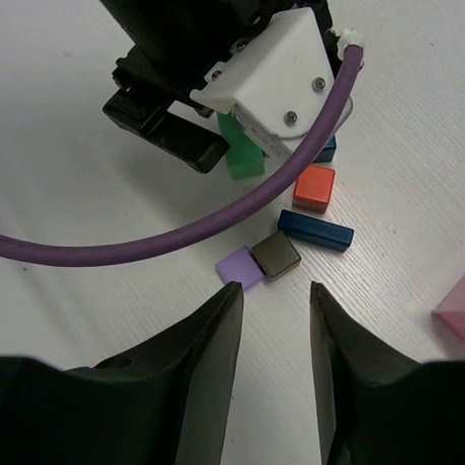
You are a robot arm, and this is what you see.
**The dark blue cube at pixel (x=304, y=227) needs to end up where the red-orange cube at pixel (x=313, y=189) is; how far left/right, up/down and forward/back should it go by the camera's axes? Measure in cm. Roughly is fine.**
Right: 1 cm, up: 3 cm, forward: 0 cm

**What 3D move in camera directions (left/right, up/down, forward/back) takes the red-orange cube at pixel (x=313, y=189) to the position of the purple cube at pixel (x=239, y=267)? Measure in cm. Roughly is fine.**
Left: 6 cm, down: 6 cm, forward: 0 cm

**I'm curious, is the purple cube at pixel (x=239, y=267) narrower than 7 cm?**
Yep

